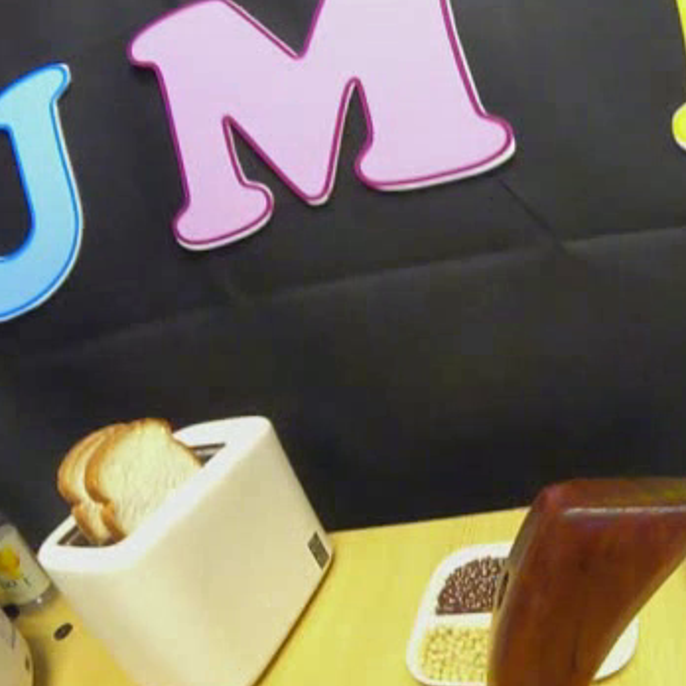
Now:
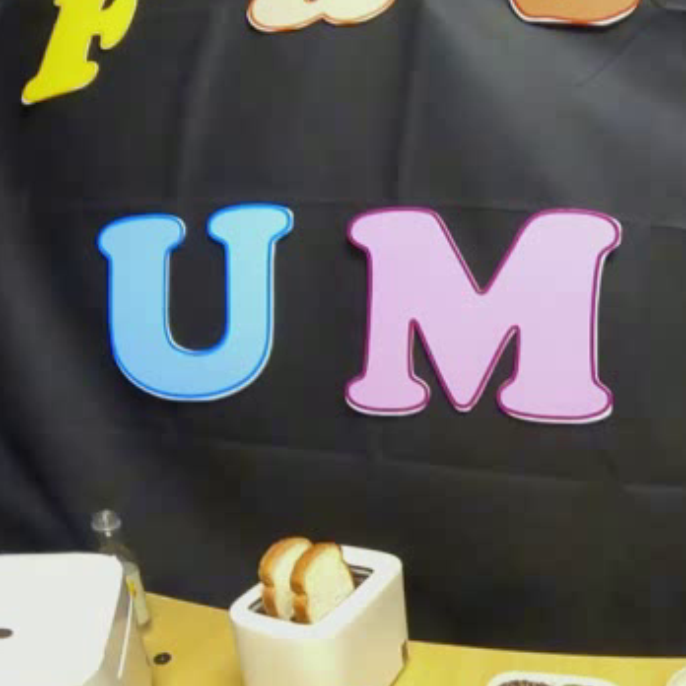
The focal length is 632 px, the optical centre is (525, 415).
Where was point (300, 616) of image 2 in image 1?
[114, 534]
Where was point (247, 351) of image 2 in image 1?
[60, 230]
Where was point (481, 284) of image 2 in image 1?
[297, 47]
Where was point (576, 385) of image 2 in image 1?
[457, 124]
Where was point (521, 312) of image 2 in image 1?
[355, 60]
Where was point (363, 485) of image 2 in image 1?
[236, 342]
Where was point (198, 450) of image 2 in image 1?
[55, 368]
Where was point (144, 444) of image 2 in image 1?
[2, 384]
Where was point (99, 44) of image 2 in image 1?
out of view
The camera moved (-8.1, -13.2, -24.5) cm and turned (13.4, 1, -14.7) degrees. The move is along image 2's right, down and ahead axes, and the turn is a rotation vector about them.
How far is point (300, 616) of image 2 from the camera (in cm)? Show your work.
In image 1: (114, 534)
Lens distortion: too large to triangulate
Depth by eye ≈ 57.0 cm
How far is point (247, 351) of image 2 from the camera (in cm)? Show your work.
In image 1: (60, 230)
Lens distortion: too large to triangulate
Depth by eye ≈ 83.8 cm
